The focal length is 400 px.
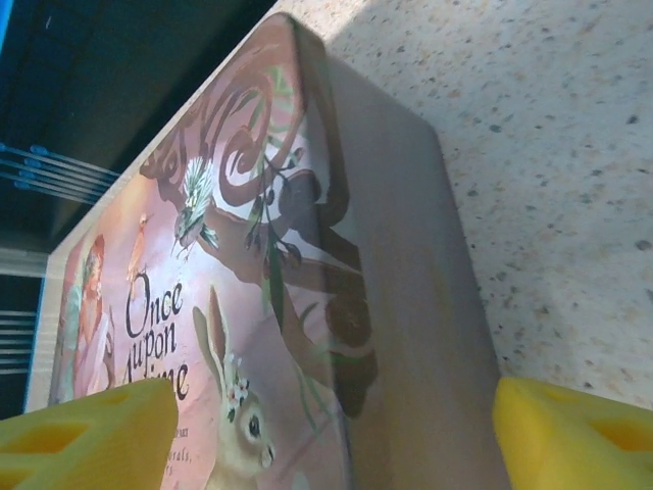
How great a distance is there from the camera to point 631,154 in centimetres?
12.3

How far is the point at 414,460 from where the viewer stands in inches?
3.51

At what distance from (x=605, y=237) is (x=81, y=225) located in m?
0.707

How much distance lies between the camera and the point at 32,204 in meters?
0.619

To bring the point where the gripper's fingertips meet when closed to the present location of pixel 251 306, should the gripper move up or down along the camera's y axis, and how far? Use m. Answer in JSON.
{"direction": "up", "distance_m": 0.020}

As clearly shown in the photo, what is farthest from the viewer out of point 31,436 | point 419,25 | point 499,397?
point 419,25

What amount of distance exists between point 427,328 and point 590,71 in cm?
10.6

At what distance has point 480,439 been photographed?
0.383 ft

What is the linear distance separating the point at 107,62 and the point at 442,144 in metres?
0.353

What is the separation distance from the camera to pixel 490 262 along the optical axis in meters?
0.150

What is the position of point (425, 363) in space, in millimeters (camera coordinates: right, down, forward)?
(26, 31, 107)

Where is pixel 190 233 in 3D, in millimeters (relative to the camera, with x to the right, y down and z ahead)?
(-48, -5, 138)

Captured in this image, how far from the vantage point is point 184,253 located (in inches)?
5.47

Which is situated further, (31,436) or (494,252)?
(494,252)

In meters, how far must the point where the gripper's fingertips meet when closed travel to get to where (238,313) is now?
0.034

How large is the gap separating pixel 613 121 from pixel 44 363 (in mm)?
813

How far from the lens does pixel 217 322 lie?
115 mm

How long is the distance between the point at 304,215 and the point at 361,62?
158mm

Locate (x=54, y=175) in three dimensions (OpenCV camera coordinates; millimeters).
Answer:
(-375, -102, 542)

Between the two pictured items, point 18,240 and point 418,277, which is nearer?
point 418,277

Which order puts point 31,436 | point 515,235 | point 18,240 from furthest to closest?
point 18,240 → point 515,235 → point 31,436

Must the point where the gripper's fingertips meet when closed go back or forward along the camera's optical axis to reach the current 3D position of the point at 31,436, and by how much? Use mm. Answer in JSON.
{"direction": "back", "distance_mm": 23}

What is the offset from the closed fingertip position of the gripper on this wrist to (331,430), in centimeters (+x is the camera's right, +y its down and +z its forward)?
(-0.1, 0.1, -1.4)

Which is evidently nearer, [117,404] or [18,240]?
[117,404]

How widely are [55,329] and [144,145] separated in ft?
1.213

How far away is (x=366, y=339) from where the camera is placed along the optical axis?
9.1cm

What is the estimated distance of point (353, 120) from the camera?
4.77 inches
